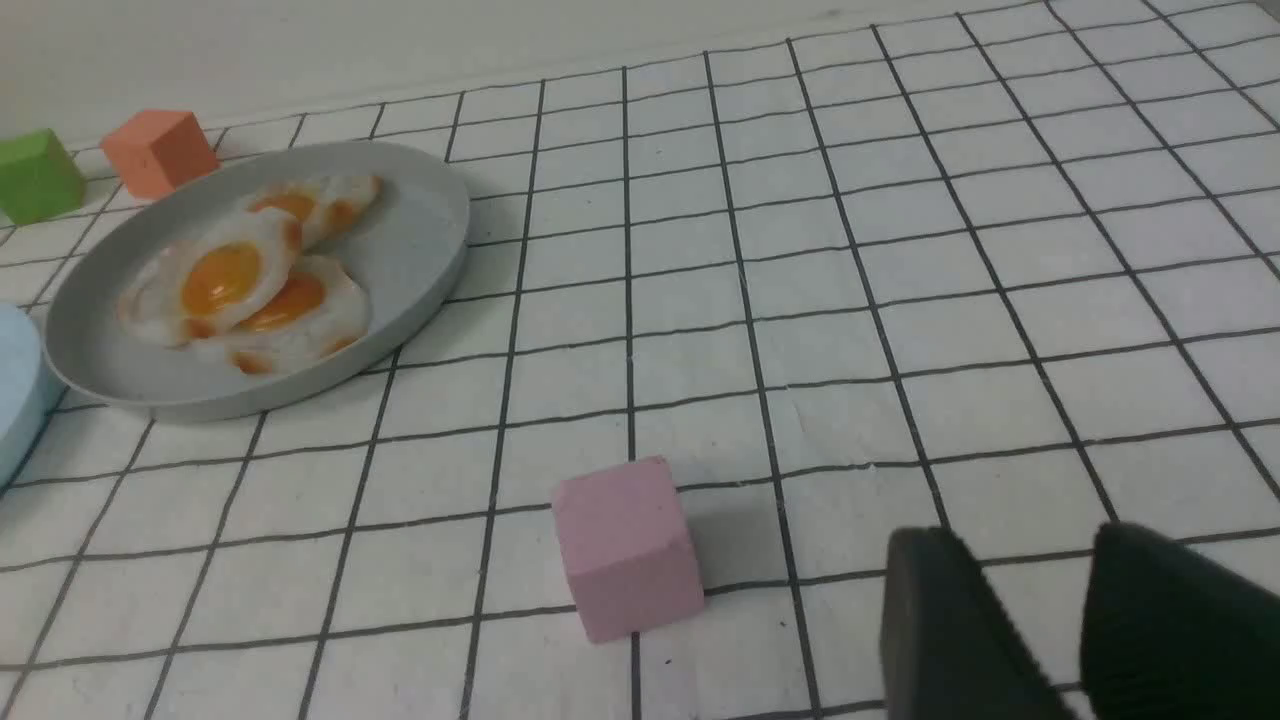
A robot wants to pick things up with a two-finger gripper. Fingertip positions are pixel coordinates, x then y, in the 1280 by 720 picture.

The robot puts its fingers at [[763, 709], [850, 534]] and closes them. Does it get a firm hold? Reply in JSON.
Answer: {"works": false, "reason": "misses"}

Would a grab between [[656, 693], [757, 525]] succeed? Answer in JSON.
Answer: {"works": false, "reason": "slips"}

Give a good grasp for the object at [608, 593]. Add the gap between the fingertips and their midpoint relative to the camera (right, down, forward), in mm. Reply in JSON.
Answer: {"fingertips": [[538, 592], [726, 541]], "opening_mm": 58, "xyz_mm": [-8, 57, 270]}

